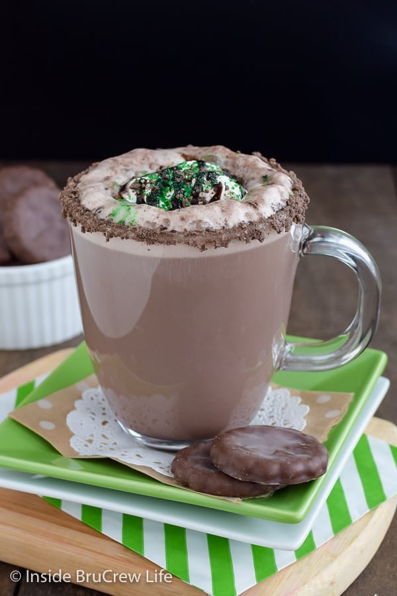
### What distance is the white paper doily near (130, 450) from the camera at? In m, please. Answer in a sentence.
Looking through the camera, the white paper doily near (130, 450) is about 0.47 m away.

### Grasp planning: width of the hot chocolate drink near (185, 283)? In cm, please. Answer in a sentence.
The hot chocolate drink near (185, 283) measures 8 cm across.

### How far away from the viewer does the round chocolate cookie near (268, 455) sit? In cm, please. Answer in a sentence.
Relative to the camera, the round chocolate cookie near (268, 455) sits at a depth of 43 cm.

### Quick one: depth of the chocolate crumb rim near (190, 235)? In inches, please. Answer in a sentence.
The camera is separated from the chocolate crumb rim near (190, 235) by 17 in.

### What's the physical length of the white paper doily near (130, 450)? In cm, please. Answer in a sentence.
The span of the white paper doily near (130, 450) along its longest direction is 10 cm.

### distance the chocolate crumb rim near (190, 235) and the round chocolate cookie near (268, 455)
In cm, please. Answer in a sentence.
The segment joining the chocolate crumb rim near (190, 235) and the round chocolate cookie near (268, 455) has a length of 9 cm.

